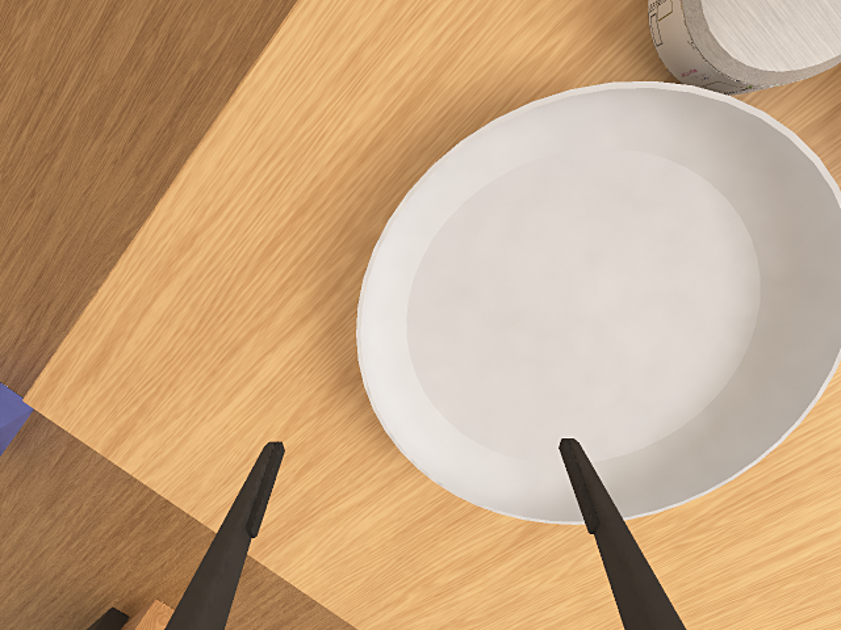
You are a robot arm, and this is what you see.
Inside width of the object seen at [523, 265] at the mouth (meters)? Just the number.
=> 0.24
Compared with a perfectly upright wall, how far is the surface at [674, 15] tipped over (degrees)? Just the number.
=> 0
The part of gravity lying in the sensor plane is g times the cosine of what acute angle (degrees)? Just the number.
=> 68
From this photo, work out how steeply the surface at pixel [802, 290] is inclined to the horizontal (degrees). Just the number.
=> 41
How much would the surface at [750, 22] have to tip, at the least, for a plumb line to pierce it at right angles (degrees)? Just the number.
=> 0
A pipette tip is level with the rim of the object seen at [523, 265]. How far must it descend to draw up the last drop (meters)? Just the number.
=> 0.03
